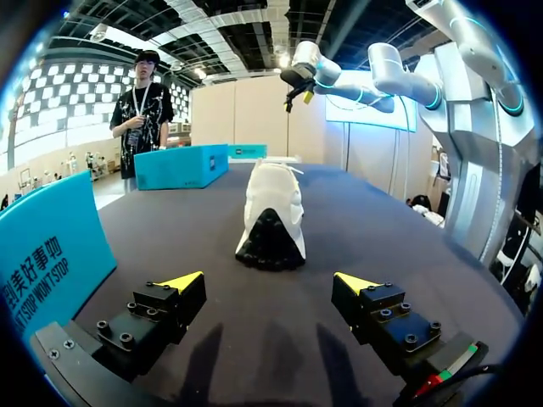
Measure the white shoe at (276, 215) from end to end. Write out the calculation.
Physical span ≈ 12.4 cm
Opposite edges: (267, 269), (286, 166)
Apparent span = √((286 - 267)² + (269 - 166)²) = 105 px
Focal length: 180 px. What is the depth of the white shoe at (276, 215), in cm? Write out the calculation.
Depth = focal length · physical span / apparent span = 180 · 12.4 / 105 = 21.3 cm
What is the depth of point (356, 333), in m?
0.065
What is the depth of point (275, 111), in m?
2.174
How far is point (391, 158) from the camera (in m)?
2.074
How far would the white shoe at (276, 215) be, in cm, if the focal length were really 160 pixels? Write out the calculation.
Depth = focal length · physical span / apparent span = 160 · 12.4 / 105 = 18.9 cm
